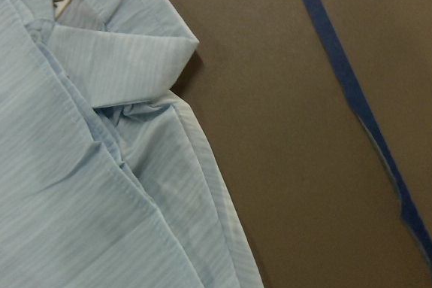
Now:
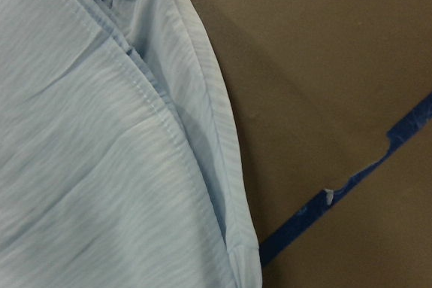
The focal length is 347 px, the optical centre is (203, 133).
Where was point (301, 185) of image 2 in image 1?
out of view
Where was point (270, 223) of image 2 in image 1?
out of view
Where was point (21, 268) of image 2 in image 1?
out of view
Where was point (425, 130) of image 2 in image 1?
out of view
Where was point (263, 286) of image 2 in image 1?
out of view
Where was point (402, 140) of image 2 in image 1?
out of view
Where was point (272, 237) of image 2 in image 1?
out of view
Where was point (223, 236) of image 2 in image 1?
out of view
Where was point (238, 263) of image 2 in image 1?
out of view
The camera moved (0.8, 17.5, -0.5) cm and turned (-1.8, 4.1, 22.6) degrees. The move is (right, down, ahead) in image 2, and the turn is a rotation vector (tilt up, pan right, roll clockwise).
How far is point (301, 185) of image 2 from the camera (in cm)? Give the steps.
Match in image 1: out of view, so can't triangulate
Depth by eye: about 18.7 cm
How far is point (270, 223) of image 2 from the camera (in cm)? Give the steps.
Match in image 1: out of view, so can't triangulate
Depth by eye: about 18.9 cm
